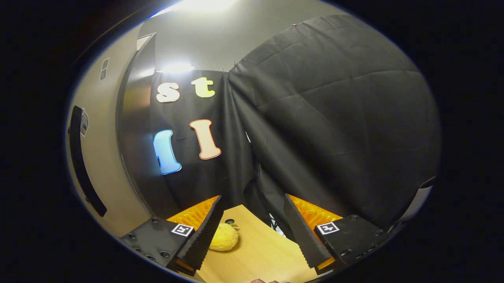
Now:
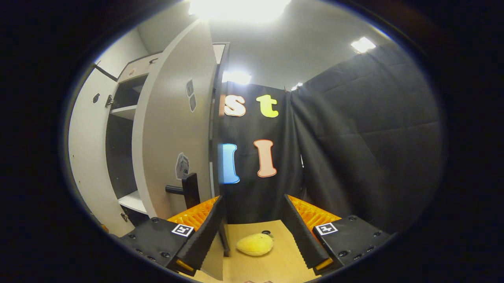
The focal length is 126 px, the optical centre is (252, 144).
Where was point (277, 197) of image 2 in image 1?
[231, 179]
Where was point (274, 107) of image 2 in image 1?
[210, 88]
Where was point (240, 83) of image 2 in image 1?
[174, 72]
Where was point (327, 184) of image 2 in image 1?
[279, 154]
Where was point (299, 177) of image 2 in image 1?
[247, 153]
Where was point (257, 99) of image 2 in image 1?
[192, 82]
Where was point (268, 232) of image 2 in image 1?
[232, 220]
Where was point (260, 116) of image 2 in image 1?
[196, 98]
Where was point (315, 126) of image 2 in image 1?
[252, 97]
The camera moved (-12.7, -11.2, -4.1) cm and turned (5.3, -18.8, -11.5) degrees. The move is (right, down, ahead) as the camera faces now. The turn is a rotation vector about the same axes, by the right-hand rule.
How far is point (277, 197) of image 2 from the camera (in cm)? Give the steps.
In image 1: (231, 179)
Lens distortion: too large to triangulate
Estimated depth ≈ 86.7 cm
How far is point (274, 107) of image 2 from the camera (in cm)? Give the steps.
In image 1: (210, 88)
Lens distortion: too large to triangulate
Estimated depth ≈ 107.6 cm
